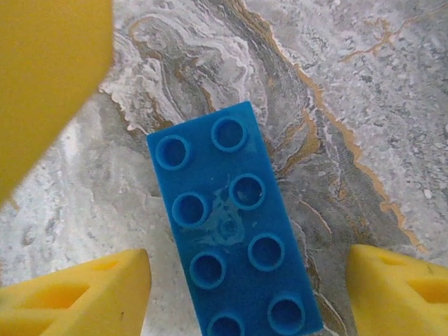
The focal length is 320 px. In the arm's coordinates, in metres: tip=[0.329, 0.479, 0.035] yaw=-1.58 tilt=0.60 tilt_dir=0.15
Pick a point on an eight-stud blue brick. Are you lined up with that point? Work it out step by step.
Eight-stud blue brick: at (231, 227)
Spot straight below the gripper: (248, 262)
Error right in the image ≈ -0.003 m
Error up in the image ≈ 0.011 m
Image right, in the arm's axes = (cos(yaw), sin(yaw)) = (cos(-1.58), sin(-1.58)) = (-0.009, -1.000)
Image up, in the arm's axes = (-sin(yaw), cos(yaw)) = (1.000, -0.009)
Move = error right * image right + error up * image up = -0.003 * (-0.009, -1.000) + 0.011 * (1.000, -0.009) = (0.011, 0.003) m
Target = tip + move = (0.329, 0.479) + (0.011, 0.003) = (0.340, 0.482) m
Distance to move = sqrt(0.011^2 + 0.003^2) = 0.011 m
Lined up (within 0.02 m)? 0.011 < 0.02, so yes
